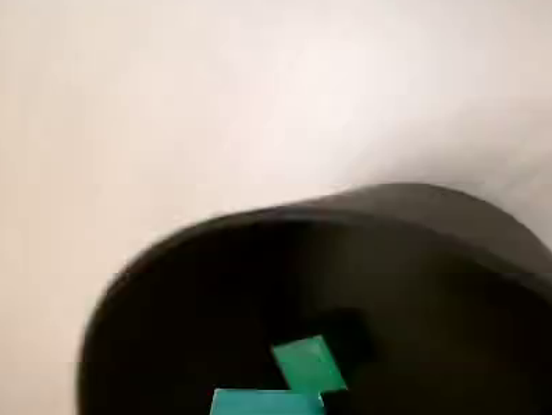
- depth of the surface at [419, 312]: 0.178 m.
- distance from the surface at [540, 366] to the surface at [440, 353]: 0.030 m.
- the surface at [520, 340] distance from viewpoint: 0.171 m.
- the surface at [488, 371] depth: 0.177 m.
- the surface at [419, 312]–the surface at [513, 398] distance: 0.044 m.
